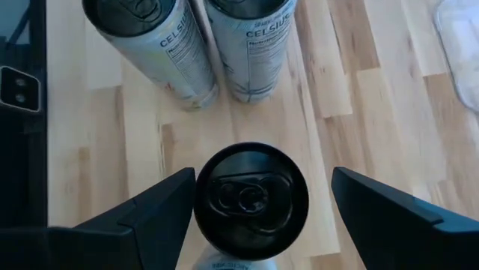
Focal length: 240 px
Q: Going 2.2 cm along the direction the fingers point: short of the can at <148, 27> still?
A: yes
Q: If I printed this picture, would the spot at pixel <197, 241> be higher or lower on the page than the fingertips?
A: In the picture, the spot at pixel <197, 241> appears lower than the fingertips.
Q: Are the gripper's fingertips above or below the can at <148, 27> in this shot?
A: The gripper's fingertips appear below the can at <148, 27> in the shot.
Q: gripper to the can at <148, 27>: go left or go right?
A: In this image, the can at <148, 27> sits on the gripper's left.
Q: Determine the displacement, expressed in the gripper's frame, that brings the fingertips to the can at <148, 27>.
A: In the end effector's own frame, reaching the can at <148, 27> takes a move of 6.4 cm to the left, 6.5 cm up and 5.0 cm forward.
